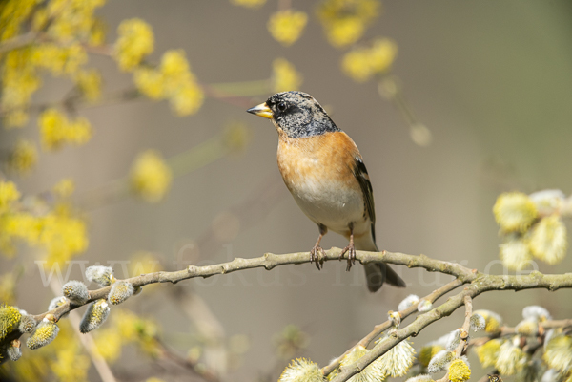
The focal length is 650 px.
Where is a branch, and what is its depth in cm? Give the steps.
Position in the image: (274, 263)
Edge pixels: (33, 316), (472, 270)
Span in pixels = √((472 - 33)² + (316 - 270)²) = 441 px
Physical span ≈ 29.3 cm
Depth = focal length × physical span / span in pixels = 650 × 29.3 / 441 = 43.2 cm
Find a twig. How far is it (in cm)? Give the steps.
Position in the image: (390, 324)
Edge pixels: (321, 370), (458, 279)
Span in pixels = √((458 - 321)² + (370 - 279)²) = 164 px
Physical span ≈ 10.6 cm
Depth = focal length × physical span / span in pixels = 650 × 10.6 / 164 = 42.0 cm
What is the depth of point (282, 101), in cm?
60.9
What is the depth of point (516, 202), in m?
0.44
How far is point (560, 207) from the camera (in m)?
0.44
